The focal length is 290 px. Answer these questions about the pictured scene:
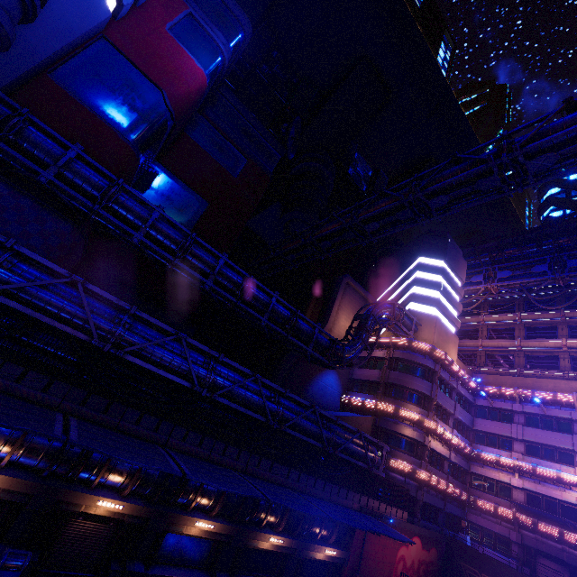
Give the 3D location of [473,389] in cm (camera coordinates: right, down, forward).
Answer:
(2376, 1301, 3700)

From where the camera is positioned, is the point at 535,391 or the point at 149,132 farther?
the point at 535,391

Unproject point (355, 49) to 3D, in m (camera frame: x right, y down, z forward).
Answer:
(12.18, -43.40, 52.31)

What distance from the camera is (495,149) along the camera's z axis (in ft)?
50.8

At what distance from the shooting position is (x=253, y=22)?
46.4m

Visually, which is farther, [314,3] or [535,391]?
[314,3]

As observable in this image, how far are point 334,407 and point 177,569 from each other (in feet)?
74.2

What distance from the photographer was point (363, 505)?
22281 millimetres

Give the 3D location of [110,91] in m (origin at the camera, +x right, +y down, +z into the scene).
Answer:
(-12.08, -13.37, 19.58)

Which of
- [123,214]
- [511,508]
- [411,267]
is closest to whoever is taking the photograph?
[123,214]

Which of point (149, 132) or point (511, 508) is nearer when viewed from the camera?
point (149, 132)

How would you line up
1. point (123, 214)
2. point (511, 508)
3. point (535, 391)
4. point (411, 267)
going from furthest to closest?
point (411, 267)
point (535, 391)
point (511, 508)
point (123, 214)

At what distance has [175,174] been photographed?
2941 cm

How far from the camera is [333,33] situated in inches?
2032

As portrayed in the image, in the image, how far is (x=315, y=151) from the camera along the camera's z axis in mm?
47406

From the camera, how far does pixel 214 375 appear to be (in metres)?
15.2

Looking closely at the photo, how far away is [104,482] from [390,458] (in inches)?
947

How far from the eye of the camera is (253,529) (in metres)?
16.8

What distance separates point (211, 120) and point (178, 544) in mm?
37301

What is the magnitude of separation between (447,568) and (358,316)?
24.4 metres

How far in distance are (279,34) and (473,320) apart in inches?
2500

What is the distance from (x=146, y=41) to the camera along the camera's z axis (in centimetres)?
2144

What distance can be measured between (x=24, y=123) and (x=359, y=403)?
116 feet
